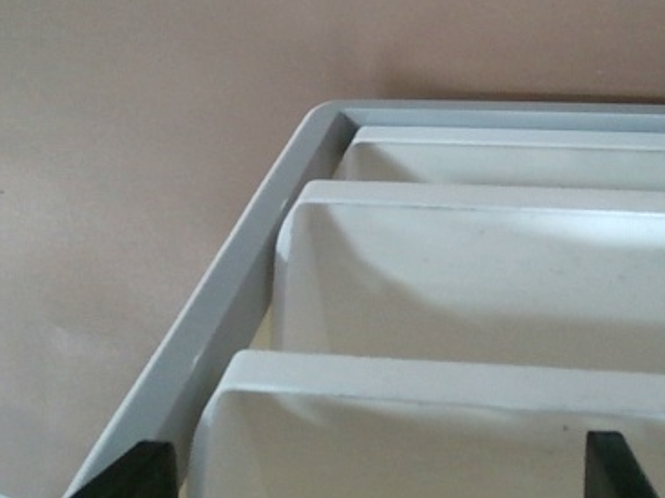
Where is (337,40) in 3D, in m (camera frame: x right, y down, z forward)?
(0.003, -0.087, 0.290)

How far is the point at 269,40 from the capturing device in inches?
11.79

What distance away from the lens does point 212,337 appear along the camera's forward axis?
0.593 ft

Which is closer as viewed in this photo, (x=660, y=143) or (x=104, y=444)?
(x=104, y=444)

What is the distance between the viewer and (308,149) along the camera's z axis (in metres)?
0.26

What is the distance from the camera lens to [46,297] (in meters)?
0.44

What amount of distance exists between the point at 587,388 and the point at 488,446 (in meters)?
0.03

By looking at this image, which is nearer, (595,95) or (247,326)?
(247,326)

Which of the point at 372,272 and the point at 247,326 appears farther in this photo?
the point at 372,272

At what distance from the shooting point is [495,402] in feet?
0.51

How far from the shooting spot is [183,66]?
0.32m

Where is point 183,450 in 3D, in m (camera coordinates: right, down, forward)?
(-0.032, 0.045, 0.165)

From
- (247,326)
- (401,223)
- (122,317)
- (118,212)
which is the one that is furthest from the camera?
(122,317)

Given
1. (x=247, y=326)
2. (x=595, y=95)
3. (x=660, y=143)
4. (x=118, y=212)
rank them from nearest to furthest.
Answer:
(x=247, y=326) < (x=660, y=143) < (x=595, y=95) < (x=118, y=212)

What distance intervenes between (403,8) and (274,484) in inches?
7.25

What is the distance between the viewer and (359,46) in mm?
288

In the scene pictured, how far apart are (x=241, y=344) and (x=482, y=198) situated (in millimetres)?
82

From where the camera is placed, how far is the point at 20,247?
423 millimetres

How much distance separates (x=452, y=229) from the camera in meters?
0.21

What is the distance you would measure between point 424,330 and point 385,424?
7.2cm

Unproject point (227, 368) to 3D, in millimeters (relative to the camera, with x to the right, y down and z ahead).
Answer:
(-24, 28, 174)

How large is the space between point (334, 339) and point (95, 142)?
18.7 centimetres

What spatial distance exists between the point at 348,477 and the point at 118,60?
0.759 ft
